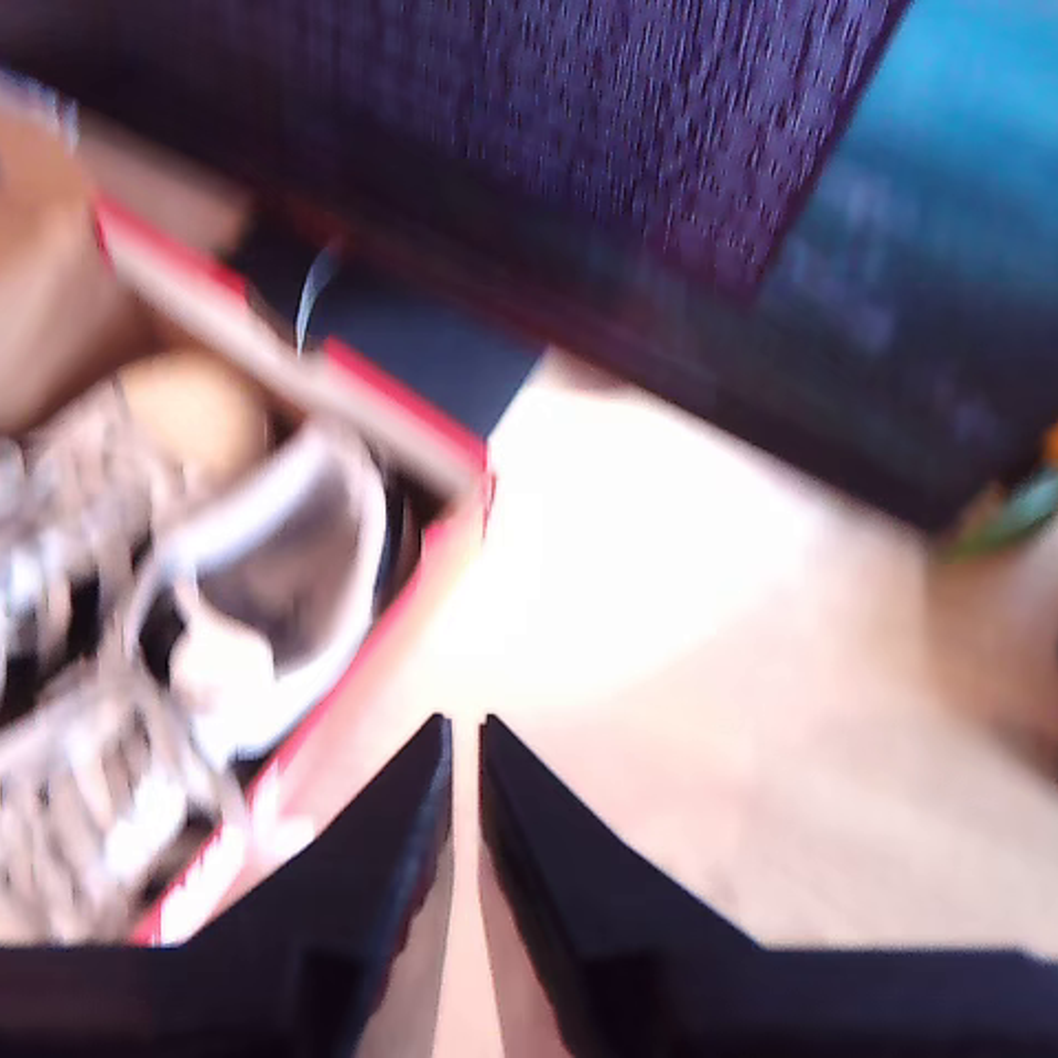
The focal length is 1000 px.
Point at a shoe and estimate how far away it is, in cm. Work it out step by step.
Location: (245, 616)
Edge pixels: (82, 668), (244, 805)
Size in the image = √((244 - 82)² + (805 - 668)²) = 212 px
Real size ≈ 7.5 cm
Distance from the camera = focal length × real size / size in the image = 1000 × 7.5 / 212 = 35.4 cm
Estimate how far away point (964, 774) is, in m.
0.456
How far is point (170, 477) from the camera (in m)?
0.428
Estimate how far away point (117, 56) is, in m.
0.413
